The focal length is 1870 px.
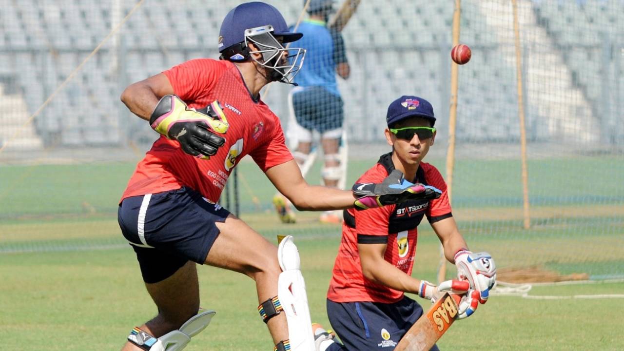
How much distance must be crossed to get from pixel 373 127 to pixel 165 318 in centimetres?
3027

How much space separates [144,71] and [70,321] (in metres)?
17.7

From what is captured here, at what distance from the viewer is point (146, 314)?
1530cm

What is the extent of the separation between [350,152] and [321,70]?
49.1 ft

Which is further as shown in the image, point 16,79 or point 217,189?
point 16,79

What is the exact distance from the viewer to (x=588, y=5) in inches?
849

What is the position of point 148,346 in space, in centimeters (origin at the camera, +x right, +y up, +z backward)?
(-92, -96, -1048)

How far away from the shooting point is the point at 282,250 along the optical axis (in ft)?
30.7

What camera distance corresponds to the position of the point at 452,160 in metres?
17.6

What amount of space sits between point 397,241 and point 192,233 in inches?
77.3

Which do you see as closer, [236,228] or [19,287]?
[236,228]

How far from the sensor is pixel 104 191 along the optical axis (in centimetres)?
3231

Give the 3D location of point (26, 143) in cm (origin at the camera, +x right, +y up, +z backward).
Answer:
(-511, 57, -3347)

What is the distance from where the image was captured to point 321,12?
89.0ft

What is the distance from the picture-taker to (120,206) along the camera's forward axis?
380 inches

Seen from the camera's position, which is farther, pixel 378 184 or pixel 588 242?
pixel 588 242

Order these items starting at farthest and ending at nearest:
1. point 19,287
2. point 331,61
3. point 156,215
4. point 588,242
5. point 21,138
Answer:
1. point 21,138
2. point 331,61
3. point 588,242
4. point 19,287
5. point 156,215

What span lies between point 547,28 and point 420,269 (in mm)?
4021

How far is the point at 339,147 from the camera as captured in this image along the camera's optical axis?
27.3 metres

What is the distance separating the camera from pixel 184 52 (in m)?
32.4

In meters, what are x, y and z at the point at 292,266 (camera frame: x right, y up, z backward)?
(-0.10, -0.46, -9.31)

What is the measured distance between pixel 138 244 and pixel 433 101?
1134 inches

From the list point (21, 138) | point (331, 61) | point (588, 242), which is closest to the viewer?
point (588, 242)
